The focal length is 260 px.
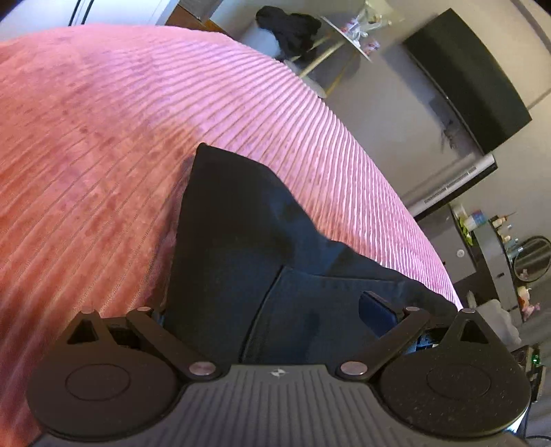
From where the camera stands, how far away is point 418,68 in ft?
4.532

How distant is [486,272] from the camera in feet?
4.734

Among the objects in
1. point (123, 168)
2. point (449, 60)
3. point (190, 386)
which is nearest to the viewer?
point (190, 386)

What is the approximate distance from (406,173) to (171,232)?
6.679 feet

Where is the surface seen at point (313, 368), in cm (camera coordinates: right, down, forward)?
(0.9, 3.6, 6.1)

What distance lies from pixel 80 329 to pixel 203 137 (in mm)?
202

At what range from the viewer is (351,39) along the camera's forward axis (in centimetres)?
124.4

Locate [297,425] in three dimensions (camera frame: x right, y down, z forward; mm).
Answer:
(4, 41, 43)

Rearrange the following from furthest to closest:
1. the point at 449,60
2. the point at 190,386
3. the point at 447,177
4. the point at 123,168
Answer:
the point at 447,177
the point at 449,60
the point at 123,168
the point at 190,386

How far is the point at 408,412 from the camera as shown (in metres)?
0.041

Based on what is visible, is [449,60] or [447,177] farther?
[447,177]

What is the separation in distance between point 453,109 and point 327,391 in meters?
2.056

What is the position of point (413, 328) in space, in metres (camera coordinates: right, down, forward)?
(0.048, 0.034, 0.078)

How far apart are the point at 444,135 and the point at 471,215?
2.156 ft

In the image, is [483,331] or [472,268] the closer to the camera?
[483,331]

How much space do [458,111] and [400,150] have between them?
581 mm

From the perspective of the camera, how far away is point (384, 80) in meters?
1.557

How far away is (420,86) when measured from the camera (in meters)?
1.449

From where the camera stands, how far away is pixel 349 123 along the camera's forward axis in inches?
72.74

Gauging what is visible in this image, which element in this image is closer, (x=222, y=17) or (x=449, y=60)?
(x=449, y=60)

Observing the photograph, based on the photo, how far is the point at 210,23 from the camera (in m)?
1.894

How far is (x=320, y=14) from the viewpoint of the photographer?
1502mm

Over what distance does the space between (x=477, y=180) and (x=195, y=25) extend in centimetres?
267.7
